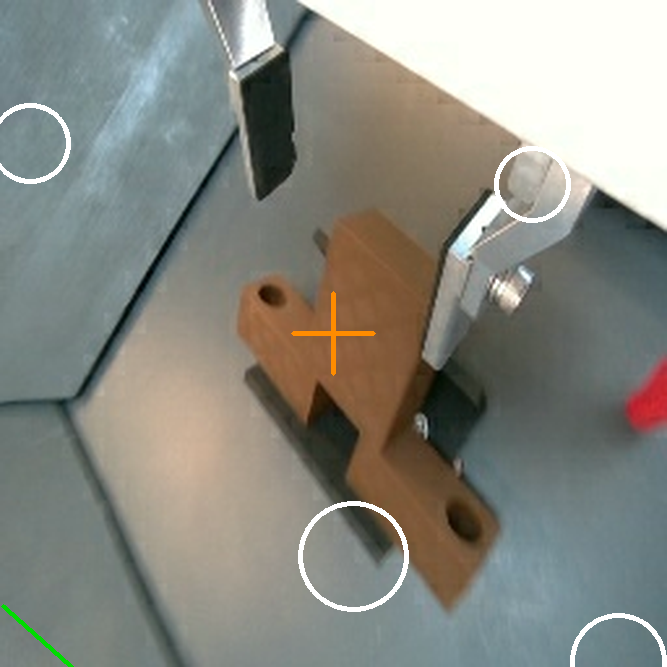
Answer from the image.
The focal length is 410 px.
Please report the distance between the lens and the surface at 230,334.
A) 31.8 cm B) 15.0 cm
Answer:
A
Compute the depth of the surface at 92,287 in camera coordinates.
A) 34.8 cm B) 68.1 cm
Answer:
A
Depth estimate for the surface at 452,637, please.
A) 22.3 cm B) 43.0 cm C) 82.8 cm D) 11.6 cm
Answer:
A
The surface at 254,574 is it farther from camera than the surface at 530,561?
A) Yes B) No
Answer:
A
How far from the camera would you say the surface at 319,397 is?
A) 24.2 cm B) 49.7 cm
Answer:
A
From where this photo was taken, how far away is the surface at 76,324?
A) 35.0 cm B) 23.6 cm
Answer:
A
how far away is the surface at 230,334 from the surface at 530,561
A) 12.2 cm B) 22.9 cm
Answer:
B
